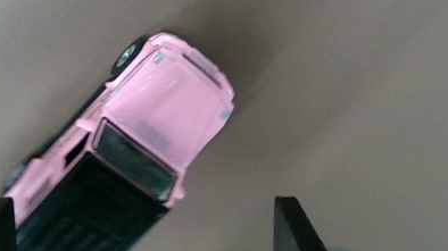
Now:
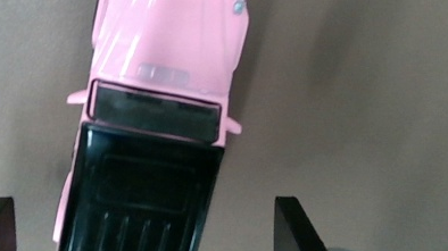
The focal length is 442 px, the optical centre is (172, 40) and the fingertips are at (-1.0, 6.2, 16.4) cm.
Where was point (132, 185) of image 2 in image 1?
[98, 208]
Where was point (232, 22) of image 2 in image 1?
[216, 122]
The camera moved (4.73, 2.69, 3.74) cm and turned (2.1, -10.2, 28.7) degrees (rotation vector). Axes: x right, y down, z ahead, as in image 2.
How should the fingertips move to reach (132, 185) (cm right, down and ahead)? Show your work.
Match in image 1: (98, 208)
Lens distortion: small
Without the rotation = (98, 208) rotated by (-2.1, 10.2, -28.7) degrees = (269, 223)
Parallax in x = 269 - 132 = 137 px
Pixels from centre = 269 - 172 = 97 px
Depth = (focal length × move right - pixels from centre × move ahead) / parallax = (442 × 4.73 - 97 × 3.74) / 137 = (2090.66 - 362.78) / 137 = 1727.88 / 137 = 12.6 cm
Right of the camera = (x - centre x) × depth / focal length = (132 - 172) × 12.6 / 442 = -1.1 cm
Down from the camera = (y - centre y) × depth / focal length = (185 - 40) × 12.6 / 442 = 4.1 cm
From the fingertips = (right, down, depth) - fingertips = (-1.1, 4.1, 12.6) - (-1.0, 6.2, 16.4) = (-0.1, -2.1, -3.8) cm
Between the fingers? no
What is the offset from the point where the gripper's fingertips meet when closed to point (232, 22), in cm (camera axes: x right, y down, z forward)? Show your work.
Match in image 1: (216, 122)
Lens distortion: small
Without the rotation = (216, 122) rotated by (-2.1, 10.2, -28.7) degrees = (335, 89)
Parallax in x = 335 - 232 = 103 px
Pixels from centre = 335 - 172 = 163 px
Depth = (focal length × move right - pixels from centre × move ahead) / parallax = (442 × 4.73 - 163 × 3.74) / 103 = (2090.66 - 609.62) / 103 = 1481.04 / 103 = 14.4 cm
Right of the camera = (x - centre x) × depth / focal length = (232 - 172) × 14.4 / 442 = 2.0 cm
Down from the camera = (y - centre y) × depth / focal length = (22 - 40) × 14.4 / 442 = -0.6 cm
From the fingertips = (right, down, depth) - fingertips = (2.0, -0.6, 14.4) - (-1.0, 6.2, 16.4) = (3.0, -6.8, -2.0) cm
Between the fingers? no
